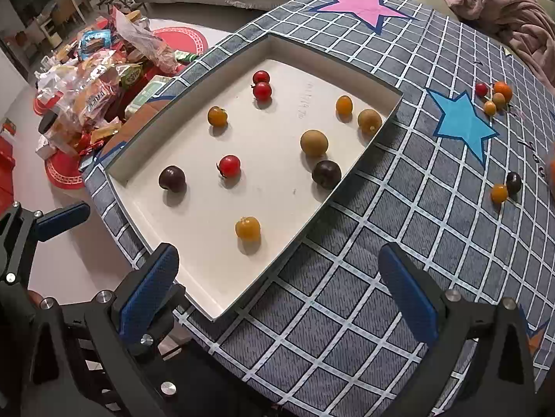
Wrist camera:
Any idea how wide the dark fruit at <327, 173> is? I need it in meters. 0.025 m
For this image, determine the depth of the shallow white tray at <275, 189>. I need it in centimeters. 22.7 cm
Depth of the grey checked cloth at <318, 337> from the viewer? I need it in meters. 0.167 m
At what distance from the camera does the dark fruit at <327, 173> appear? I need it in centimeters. 20.7 cm
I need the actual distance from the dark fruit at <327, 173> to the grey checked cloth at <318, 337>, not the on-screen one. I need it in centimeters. 14.3 cm
